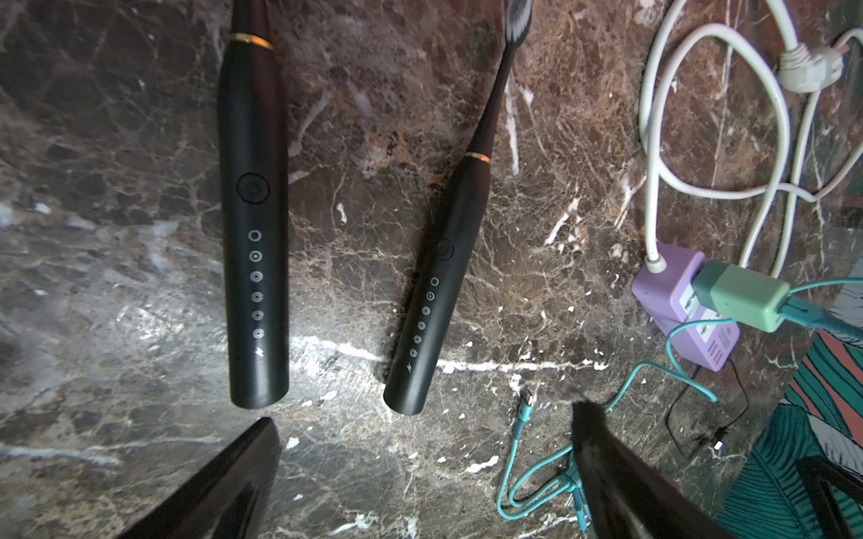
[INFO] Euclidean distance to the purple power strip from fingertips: 249 mm
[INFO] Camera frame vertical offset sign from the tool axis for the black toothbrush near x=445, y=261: Up
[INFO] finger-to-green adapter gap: 265 mm
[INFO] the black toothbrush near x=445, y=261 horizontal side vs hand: Right
